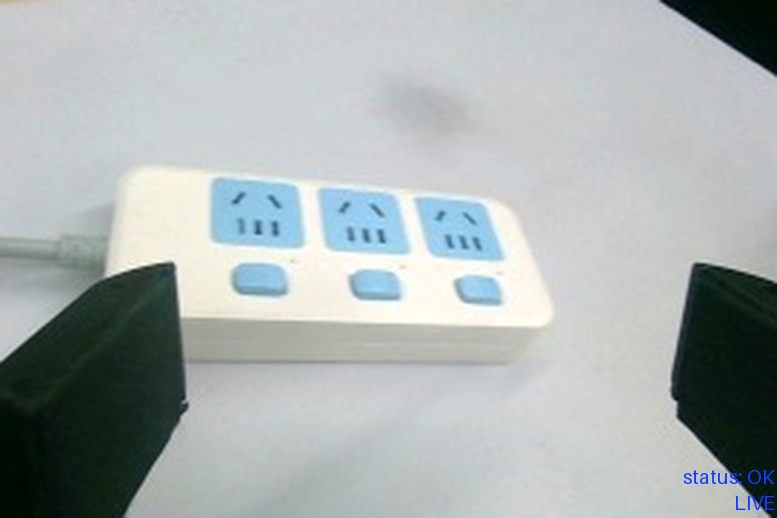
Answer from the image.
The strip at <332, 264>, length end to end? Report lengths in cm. 16.5 cm
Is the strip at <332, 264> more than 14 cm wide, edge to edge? No
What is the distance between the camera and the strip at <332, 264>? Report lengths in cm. 22.9 cm
